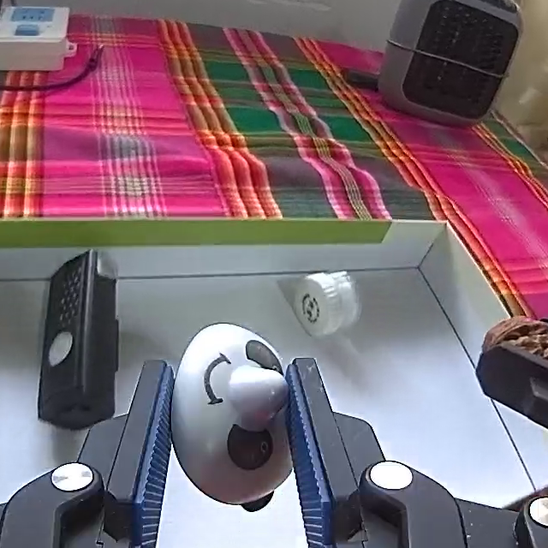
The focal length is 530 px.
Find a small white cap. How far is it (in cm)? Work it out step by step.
Pixel: (320, 304)
Opposite edges: (295, 314), (355, 286)
Span in the image = sqrt((355 - 295)**2 + (314 - 286)**2) = 66 px
Actual span ~ 3.0 cm
Distance from the camera = focal length * actual span / span in the image = 530 * 3.0 / 66 = 24.1 cm
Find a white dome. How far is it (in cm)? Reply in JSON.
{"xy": [224, 413], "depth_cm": 10.9}
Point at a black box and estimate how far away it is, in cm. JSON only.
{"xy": [79, 341], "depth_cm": 17.3}
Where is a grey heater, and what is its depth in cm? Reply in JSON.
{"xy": [451, 47], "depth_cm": 39.1}
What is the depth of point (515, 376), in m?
0.14
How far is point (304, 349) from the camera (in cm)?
22.6
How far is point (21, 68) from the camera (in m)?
0.35
